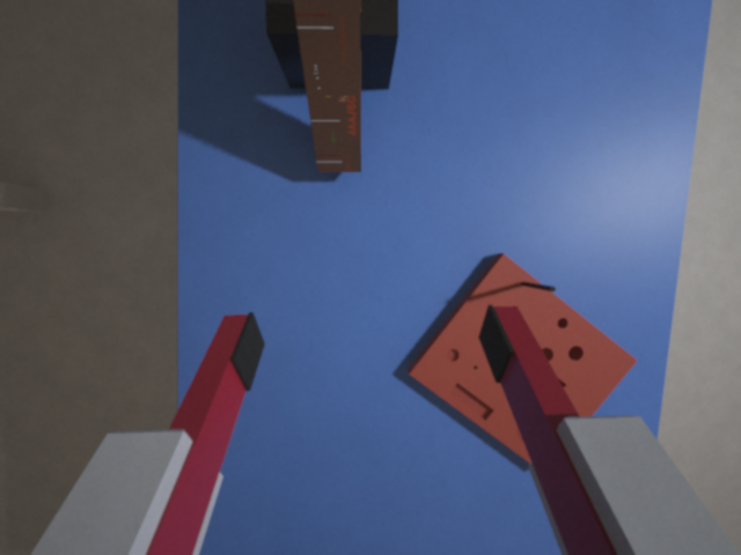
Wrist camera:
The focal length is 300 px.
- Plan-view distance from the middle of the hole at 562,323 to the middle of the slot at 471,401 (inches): 5.3
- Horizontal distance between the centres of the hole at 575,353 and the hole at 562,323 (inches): 1.5
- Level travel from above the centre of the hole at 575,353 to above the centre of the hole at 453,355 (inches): 5.5
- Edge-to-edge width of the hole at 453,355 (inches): 0.6
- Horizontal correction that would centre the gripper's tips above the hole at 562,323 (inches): 8.9
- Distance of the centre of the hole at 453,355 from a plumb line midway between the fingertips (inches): 5.1
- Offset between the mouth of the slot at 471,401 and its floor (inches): 0.2
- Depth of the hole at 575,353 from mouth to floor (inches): 0.5
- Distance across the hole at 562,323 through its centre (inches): 0.5
